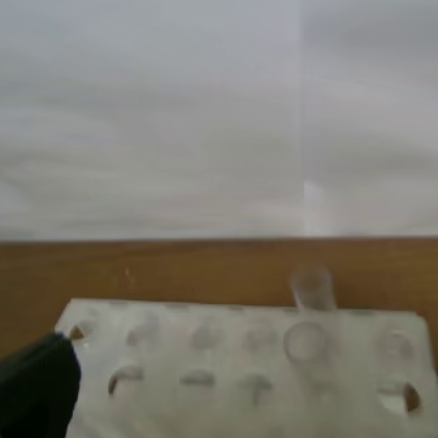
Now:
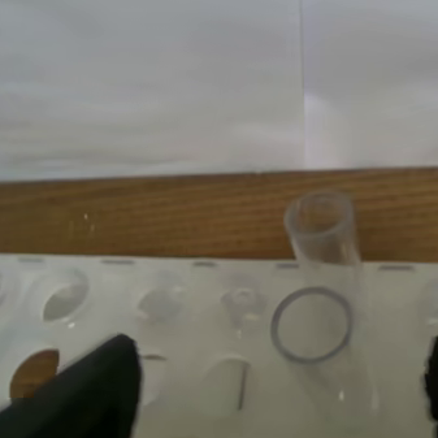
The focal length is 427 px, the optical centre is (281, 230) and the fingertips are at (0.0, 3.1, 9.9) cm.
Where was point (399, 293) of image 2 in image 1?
[363, 330]
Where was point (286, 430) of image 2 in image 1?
[289, 416]
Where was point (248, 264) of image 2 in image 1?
[265, 309]
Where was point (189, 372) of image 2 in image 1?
[224, 381]
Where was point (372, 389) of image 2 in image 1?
[341, 392]
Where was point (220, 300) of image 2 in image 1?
[245, 335]
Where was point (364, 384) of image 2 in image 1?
[338, 389]
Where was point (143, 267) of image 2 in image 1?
[194, 310]
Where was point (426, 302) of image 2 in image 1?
[381, 337]
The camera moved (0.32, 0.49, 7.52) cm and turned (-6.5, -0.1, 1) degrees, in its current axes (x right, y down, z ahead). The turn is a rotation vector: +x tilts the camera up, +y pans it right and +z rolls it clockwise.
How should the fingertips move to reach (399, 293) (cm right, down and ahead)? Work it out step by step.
Match in image 1: (363, 330)
Lens distortion: small
Without the rotation = (363, 330) rotated by (6.5, 0.1, -1) degrees = (363, 279)
Parallax in x = 363 - 399 = -36 px
Pixels from centre = 363 - 281 = 82 px
Depth = (focal length × move right - pixels from centre × move ahead) / parallax = (427 × 0.32 - 82 × 7.52) / (-36) = (136.64 - 616.64) / (-36) = -480 / (-36) = 13.3 cm
Right of the camera = (x - centre x) × depth / focal length = (399 - 281) × 13.3 / 427 = 3.7 cm
Down from the camera = (y - centre y) × depth / focal length = (293 - 230) × 13.3 / 427 = 2.0 cm
Offset = (right, down, depth) - fingertips = (3.7, 2.0, 13.3) - (0.0, 3.1, 9.9) = (3.7, -1.1, 3.4) cm
Would closing now pinch that exact spot? no
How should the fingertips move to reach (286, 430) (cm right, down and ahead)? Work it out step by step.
Match in image 1: (289, 416)
Lens distortion: small
Without the rotation = (289, 416) rotated by (6.5, 0.1, -1) degrees = (292, 361)
Parallax in y = 361 - 430 = -69 px
Pixels from centre = 361 - 230 = 131 px
Depth = (focal length × move down - pixels from centre × move ahead) / parallax = (427 × 0.49 - 131 × 7.52) / (-69) = (209.23 - 985.12) / (-69) = -775.89 / (-69) = 11.2 cm
Right of the camera = (x - centre x) × depth / focal length = (286 - 281) × 11.2 / 427 = 0.1 cm
Down from the camera = (y - centre y) × depth / focal length = (430 - 230) × 11.2 / 427 = 5.2 cm
Offset = (right, down, depth) - fingertips = (0.1, 5.2, 11.2) - (0.0, 3.1, 9.9) = (0.1, 2.1, 1.3) cm
Would closing now pinch that exact spot? no
